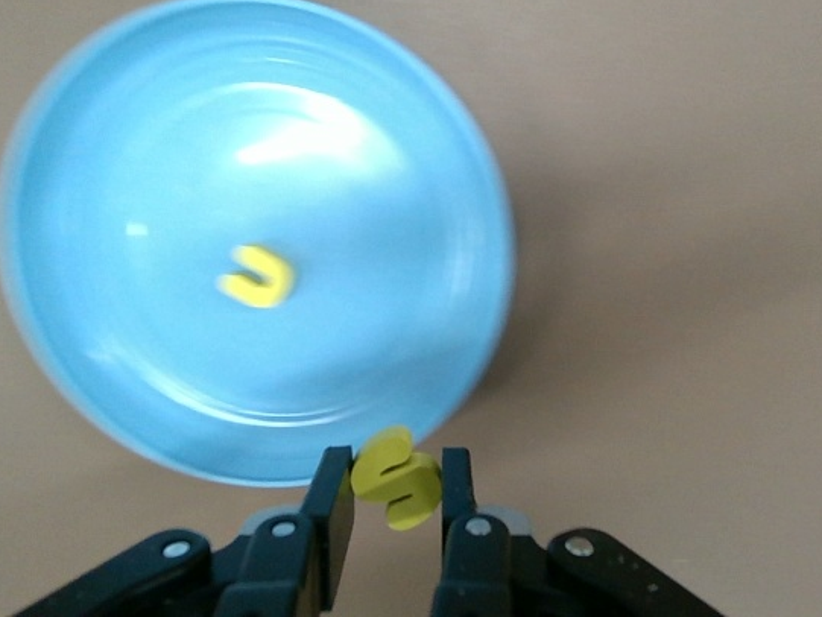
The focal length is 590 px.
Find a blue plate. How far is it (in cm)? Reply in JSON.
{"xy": [216, 126], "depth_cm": 23.6}
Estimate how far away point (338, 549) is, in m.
0.139
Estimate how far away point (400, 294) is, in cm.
25.0
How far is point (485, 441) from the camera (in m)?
0.272
